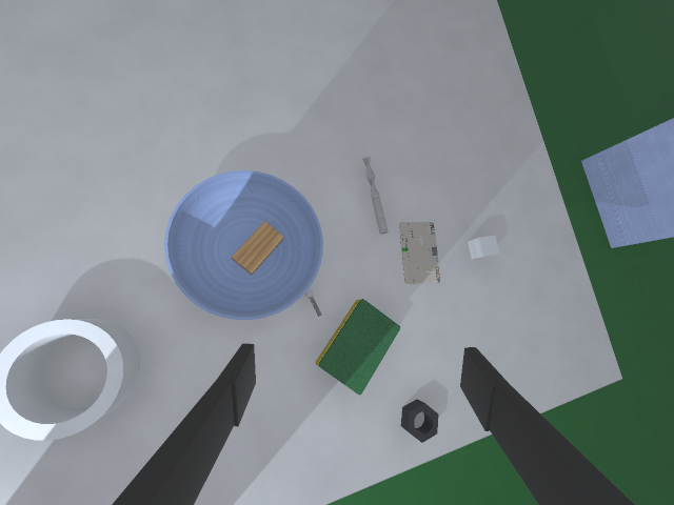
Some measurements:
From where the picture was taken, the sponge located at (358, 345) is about 386 millimeters away.
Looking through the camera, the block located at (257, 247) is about 381 millimeters away.
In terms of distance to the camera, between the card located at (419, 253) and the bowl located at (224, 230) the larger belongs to the card.
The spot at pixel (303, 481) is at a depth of 368 millimeters.
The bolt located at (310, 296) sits 398 millimeters from the camera.
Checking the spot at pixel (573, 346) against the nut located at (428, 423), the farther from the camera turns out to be the spot at pixel (573, 346).
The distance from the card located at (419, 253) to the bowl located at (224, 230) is 257 millimeters.
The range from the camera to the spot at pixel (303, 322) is 400 millimeters.
